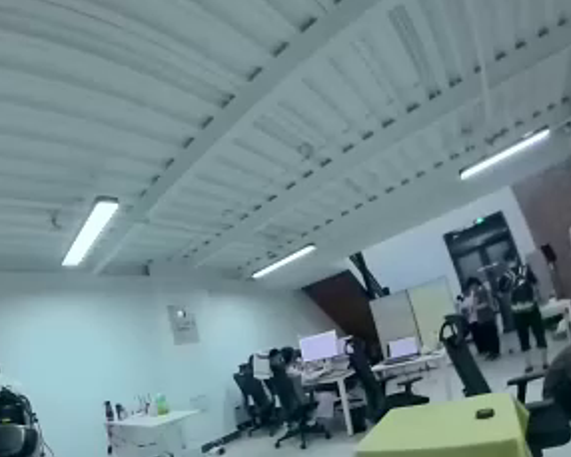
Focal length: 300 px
Query: How far off is the spot at pixel (178, 260) from whoever took this picture?
Result: 4.75 meters.
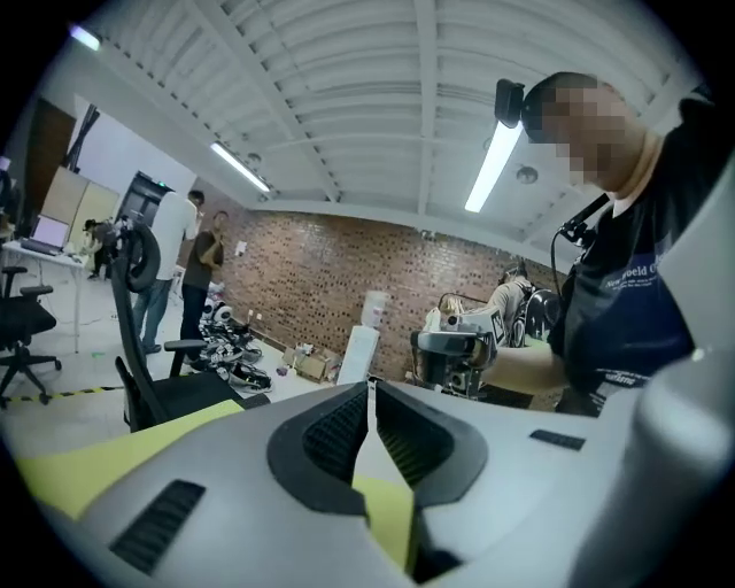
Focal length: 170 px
Query: How far off is the spot at pixel (226, 246) from whoever took this picture?
Result: 3.38 meters.
